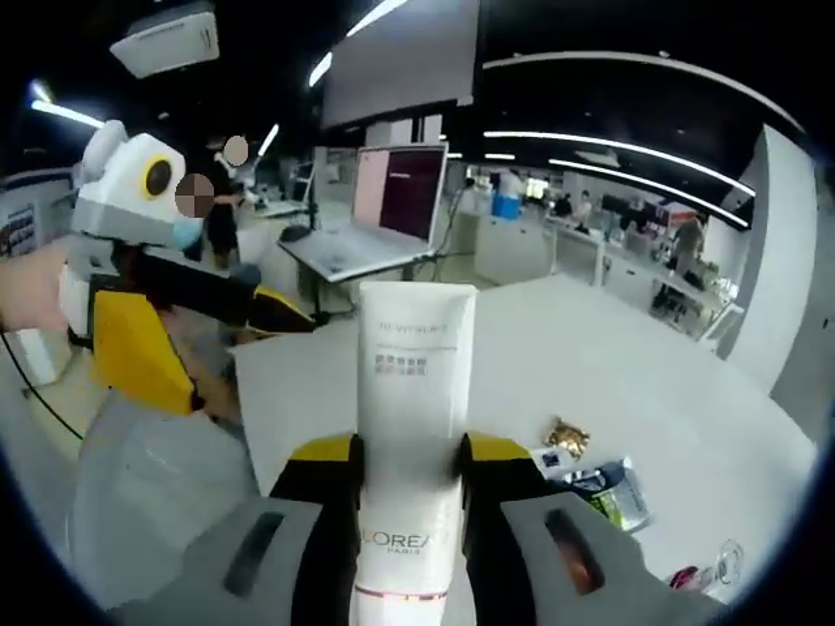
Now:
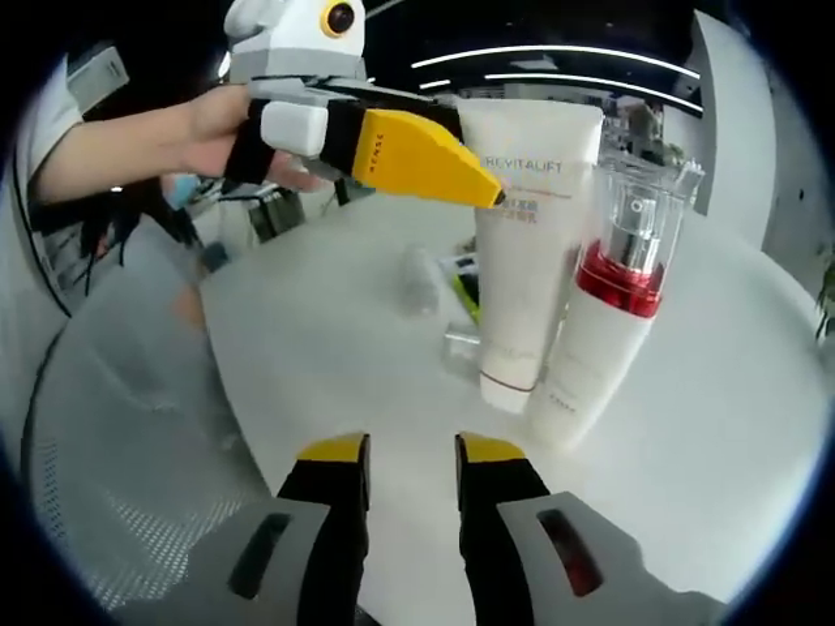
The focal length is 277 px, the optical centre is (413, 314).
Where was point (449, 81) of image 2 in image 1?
[514, 157]
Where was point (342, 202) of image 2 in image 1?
hidden
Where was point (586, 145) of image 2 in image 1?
moved
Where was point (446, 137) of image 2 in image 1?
moved
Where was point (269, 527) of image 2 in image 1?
on the gripper
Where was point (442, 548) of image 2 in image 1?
out of view
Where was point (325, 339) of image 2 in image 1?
hidden
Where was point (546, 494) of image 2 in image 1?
on the gripper
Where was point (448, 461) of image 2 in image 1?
out of view
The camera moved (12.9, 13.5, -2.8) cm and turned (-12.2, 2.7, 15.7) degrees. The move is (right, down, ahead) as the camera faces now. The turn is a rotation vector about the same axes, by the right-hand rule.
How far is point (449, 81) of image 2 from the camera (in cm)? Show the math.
In image 1: (514, 157)
Lens distortion: too large to triangulate
Depth by eye ~ 376.0 cm
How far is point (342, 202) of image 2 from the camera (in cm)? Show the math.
In image 1: hidden, so can't triangulate
Depth by eye ~ 83.2 cm
